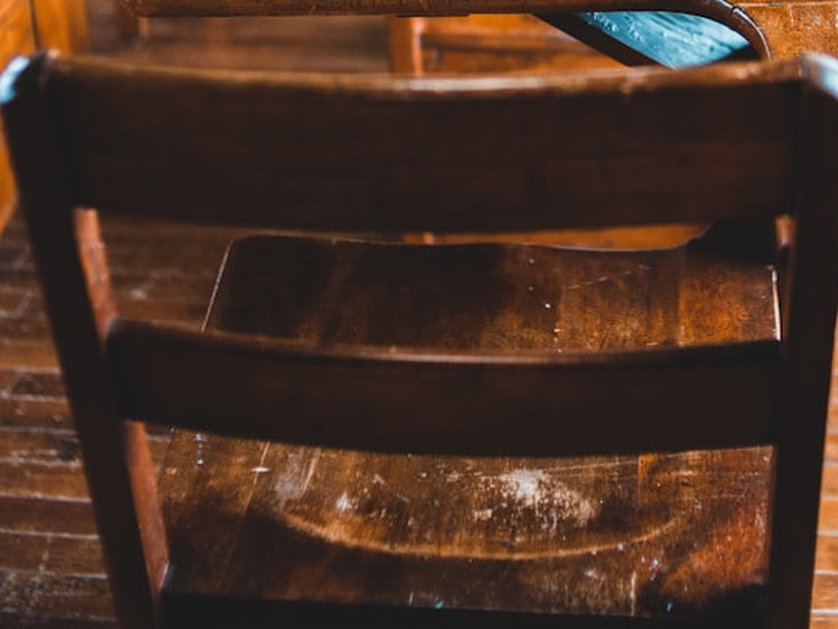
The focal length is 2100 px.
The length of the chair seat at (474,502) is what in meters?
=> 0.4 m.
